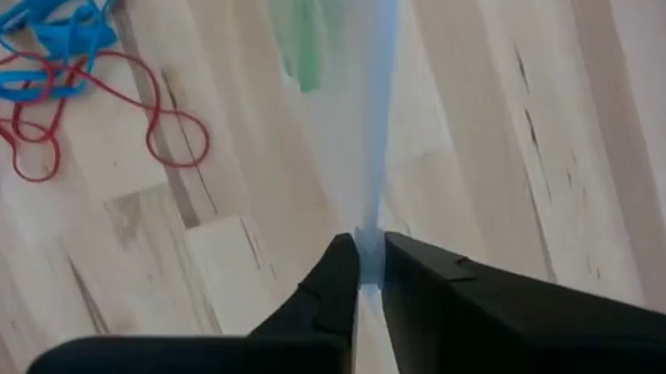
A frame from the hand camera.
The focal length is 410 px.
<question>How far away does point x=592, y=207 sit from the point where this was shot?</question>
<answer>27.8 cm or so.</answer>
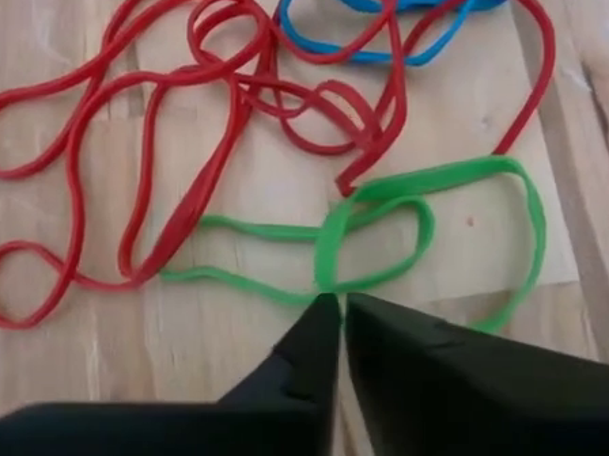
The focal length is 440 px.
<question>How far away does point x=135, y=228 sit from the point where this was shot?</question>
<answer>12.4 cm or so.</answer>
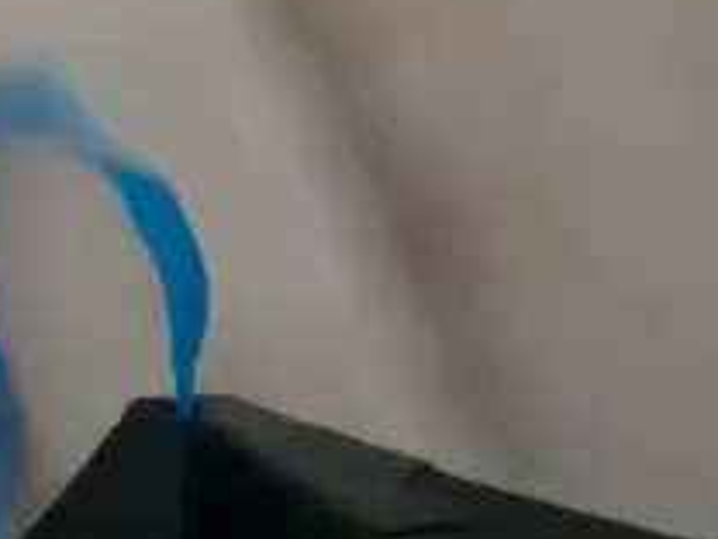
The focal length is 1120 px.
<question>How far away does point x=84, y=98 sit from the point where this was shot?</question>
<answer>13.0 cm or so.</answer>
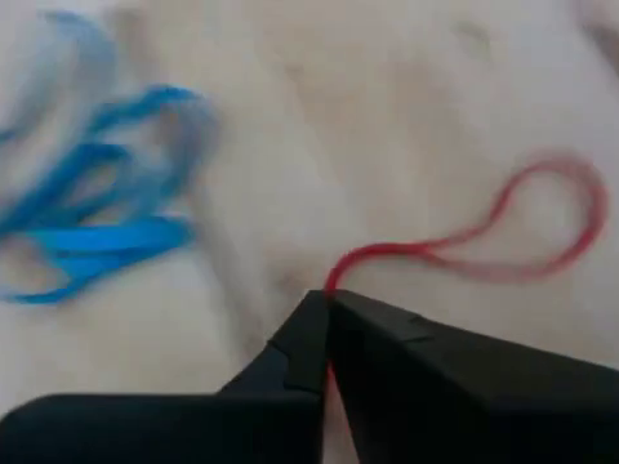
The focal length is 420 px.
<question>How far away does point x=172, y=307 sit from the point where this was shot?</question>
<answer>11.6 cm or so.</answer>
